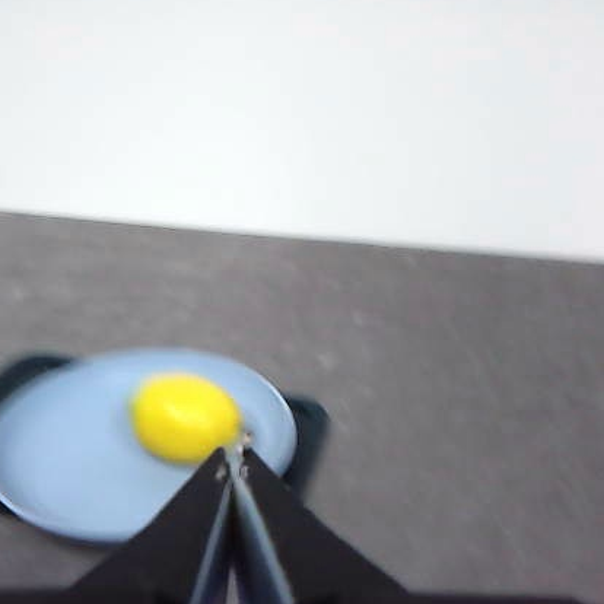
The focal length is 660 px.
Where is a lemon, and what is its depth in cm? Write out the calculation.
Location: (186, 413)
Edges: (130, 419), (241, 419)
Apparent size = 241 − 130 = 111 px
Real size ≈ 7.2 cm
Depth = focal length × real size ÷ apparent size = 660 × 7.2 ÷ 111 = 42.8 cm
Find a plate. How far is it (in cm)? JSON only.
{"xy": [54, 463], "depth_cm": 44.0}
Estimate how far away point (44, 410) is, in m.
0.476
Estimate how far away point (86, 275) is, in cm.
72.6
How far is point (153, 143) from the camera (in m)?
0.808
